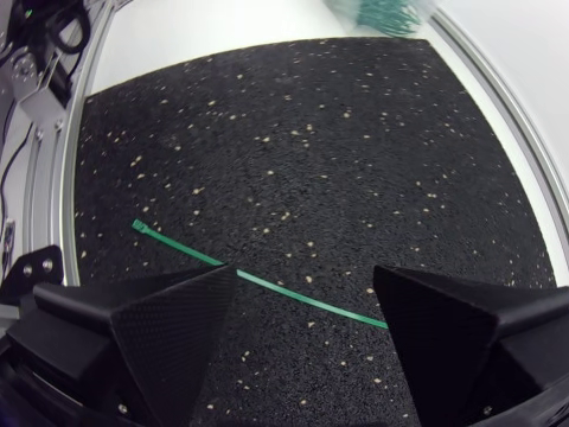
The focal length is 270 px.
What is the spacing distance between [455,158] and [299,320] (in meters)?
0.27

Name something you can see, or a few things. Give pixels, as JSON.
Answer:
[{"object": "tie", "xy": [299, 297]}]

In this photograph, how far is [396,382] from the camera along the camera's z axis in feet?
0.69

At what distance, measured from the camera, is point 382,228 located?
0.843 ft

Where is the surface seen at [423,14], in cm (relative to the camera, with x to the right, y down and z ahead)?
(23.0, -33.9, 32.0)

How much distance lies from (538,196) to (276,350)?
465 millimetres

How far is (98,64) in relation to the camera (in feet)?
1.08

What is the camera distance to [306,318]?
0.746 ft

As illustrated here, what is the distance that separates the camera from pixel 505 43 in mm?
301

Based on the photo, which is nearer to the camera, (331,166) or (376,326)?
(376,326)

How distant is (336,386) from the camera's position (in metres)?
0.21

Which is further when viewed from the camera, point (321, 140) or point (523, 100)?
point (523, 100)

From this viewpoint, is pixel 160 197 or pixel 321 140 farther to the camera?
pixel 321 140

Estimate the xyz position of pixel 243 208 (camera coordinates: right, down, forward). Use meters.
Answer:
(-0.039, -0.005, 0.256)

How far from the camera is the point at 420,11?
314mm

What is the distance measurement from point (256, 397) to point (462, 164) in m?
0.36

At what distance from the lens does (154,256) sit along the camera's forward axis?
23.6 cm

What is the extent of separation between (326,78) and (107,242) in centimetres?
32.4
